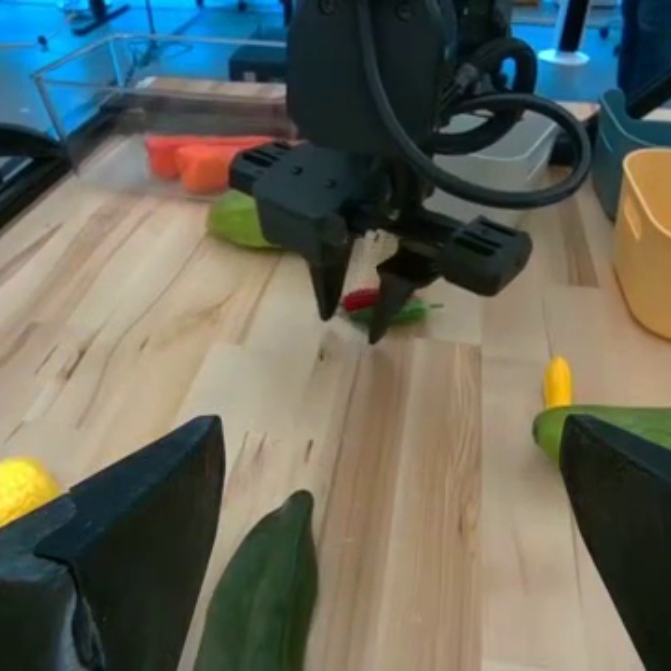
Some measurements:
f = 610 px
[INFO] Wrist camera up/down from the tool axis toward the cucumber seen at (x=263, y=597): Down.
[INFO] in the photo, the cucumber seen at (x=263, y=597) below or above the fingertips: Below.
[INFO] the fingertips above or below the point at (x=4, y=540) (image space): Above.
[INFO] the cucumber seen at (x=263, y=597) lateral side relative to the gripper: Left.
